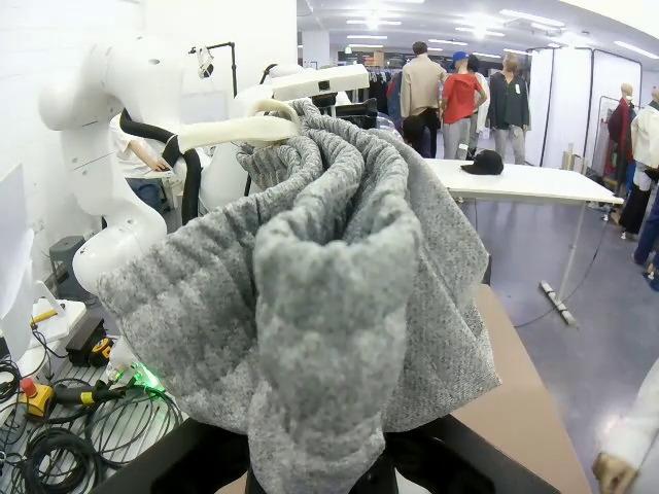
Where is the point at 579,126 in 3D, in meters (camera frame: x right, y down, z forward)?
(3.802, -2.006, 4.543)

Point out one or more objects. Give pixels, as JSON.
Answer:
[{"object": "pants", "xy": [330, 289]}]

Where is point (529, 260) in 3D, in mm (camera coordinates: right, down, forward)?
(1678, 24, 2826)

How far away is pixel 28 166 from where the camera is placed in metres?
2.161

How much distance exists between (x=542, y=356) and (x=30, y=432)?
229.3cm

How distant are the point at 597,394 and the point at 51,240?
3.973m

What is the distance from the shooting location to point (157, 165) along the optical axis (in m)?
2.297

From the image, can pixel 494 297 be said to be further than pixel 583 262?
No

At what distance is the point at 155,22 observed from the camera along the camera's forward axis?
3.346 metres

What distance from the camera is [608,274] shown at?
254.3 centimetres

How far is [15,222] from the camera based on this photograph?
2.604 feet

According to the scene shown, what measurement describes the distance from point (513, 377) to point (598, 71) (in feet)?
19.455

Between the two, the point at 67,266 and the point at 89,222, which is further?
the point at 89,222

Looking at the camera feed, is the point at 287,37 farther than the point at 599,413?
Yes

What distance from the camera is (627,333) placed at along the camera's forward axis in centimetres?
187.5

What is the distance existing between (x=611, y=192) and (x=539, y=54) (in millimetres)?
5181

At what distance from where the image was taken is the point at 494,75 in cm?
382.9

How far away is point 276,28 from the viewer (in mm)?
3553
